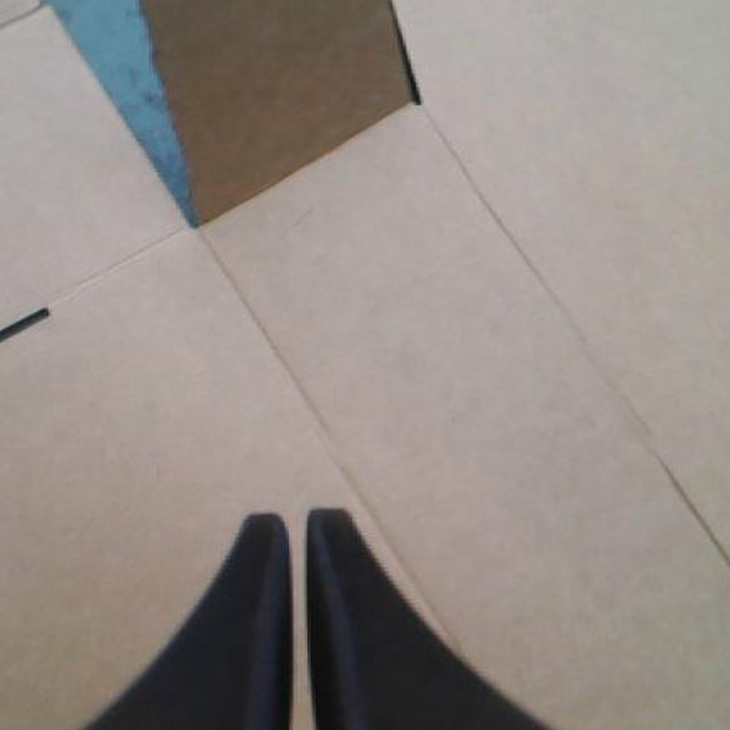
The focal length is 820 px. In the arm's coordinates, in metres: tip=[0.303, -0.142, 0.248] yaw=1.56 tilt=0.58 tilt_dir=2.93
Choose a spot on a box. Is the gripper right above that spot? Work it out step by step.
Box: pixel (512, 416)
Where the gripper would land: (229, 549)
Error right in the image ≈ 0.107 m
Error up in the image ≈ 0.046 m
Image right, in the arm's axes = (cos(yaw), sin(yaw)) = (cos(1.56), sin(1.56)) = (0.011, 1.000)
Image up, in the arm's axes = (-sin(yaw), cos(yaw)) = (-1.000, 0.011)
Move = error right × image right + error up × image up = 0.107 × (0.011, 1.000) + 0.046 × (-1.000, 0.011) = (-0.045, 0.108) m
Target = tip + move = (0.303, -0.142) + (-0.045, 0.108) = (0.258, -0.034) m
Length of the move = √((-0.045)² + 0.108²) = 0.117 m
Lined up (within 0.02 m)? 0.117 ≥ 0.02, so no
